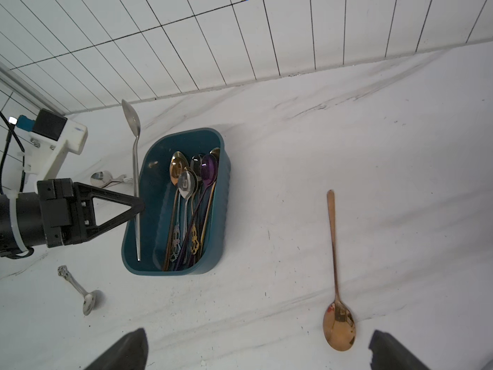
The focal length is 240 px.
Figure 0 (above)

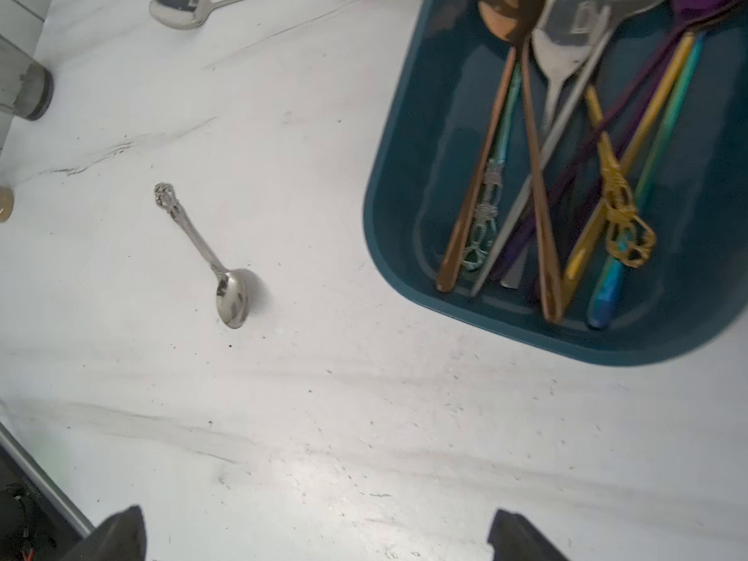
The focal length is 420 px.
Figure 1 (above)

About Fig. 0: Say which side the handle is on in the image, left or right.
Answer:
Right.
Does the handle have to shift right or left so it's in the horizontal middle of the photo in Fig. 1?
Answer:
Right.
